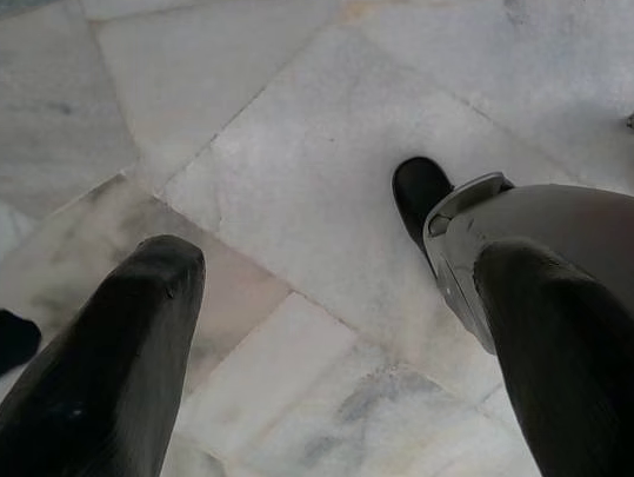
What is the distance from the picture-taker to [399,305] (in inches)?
25.23

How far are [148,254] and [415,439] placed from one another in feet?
2.232

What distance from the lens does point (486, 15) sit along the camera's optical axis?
1.857 ft

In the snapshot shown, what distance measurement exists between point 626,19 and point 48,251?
0.817 meters

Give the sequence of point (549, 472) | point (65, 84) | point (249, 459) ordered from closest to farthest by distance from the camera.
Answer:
point (549, 472), point (65, 84), point (249, 459)

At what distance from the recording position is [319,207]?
62.8 cm

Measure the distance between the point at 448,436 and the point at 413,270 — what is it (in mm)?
247

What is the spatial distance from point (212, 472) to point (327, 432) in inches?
7.86

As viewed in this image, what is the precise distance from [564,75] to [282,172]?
363 mm

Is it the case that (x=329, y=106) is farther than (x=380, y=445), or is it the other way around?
(x=380, y=445)

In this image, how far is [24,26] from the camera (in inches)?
24.69

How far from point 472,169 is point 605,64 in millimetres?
193

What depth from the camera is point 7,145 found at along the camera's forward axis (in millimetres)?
668

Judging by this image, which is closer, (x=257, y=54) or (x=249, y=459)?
(x=257, y=54)

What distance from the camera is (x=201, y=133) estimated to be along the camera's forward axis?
62.6cm

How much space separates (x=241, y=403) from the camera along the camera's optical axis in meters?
0.701

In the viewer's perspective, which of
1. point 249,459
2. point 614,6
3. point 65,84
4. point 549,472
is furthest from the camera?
point 249,459

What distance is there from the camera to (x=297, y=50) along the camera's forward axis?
1.946 ft

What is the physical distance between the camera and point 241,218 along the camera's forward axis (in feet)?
2.110

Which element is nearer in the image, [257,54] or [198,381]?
[257,54]

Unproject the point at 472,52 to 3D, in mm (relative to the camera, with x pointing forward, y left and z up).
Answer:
(576, -190, 226)

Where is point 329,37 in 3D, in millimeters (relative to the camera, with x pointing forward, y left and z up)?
(586, -17, 250)

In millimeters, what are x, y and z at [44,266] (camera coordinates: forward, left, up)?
(701, 407, -42)
